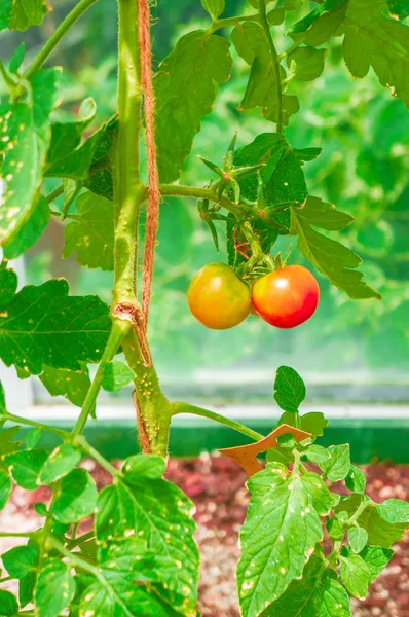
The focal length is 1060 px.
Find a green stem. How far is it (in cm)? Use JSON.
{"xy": [97, 380], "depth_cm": 57.9}
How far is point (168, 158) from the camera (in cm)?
77.6
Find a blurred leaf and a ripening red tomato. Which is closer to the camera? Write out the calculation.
Blurred leaf: pixel (186, 96), depth ≈ 75.4 cm
Ripening red tomato: pixel (218, 297), depth ≈ 68.2 cm
Comparison: 68.2 < 75.4
Closer: ripening red tomato
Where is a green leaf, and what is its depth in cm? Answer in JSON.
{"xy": [152, 524], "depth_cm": 55.8}
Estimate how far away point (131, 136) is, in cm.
62.5
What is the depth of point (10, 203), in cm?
52.6
